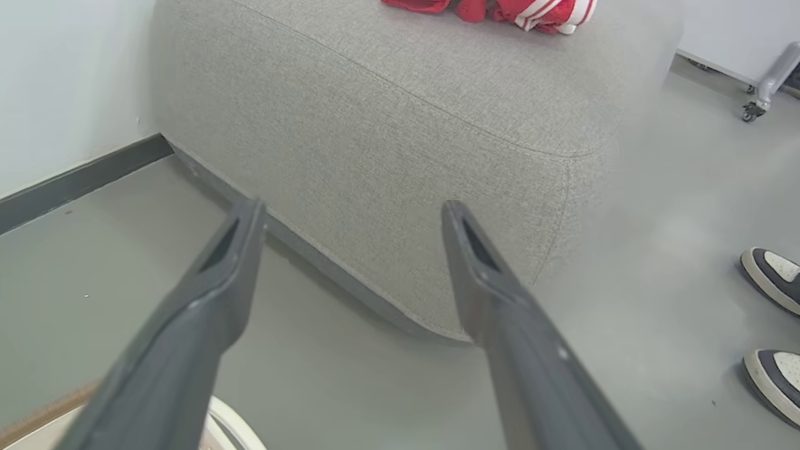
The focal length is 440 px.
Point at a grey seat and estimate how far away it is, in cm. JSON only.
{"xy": [401, 87], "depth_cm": 37.7}
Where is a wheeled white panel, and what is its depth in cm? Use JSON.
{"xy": [763, 96], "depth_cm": 133.8}
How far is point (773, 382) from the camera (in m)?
0.563
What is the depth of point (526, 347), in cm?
7.1
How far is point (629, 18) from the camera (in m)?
0.594
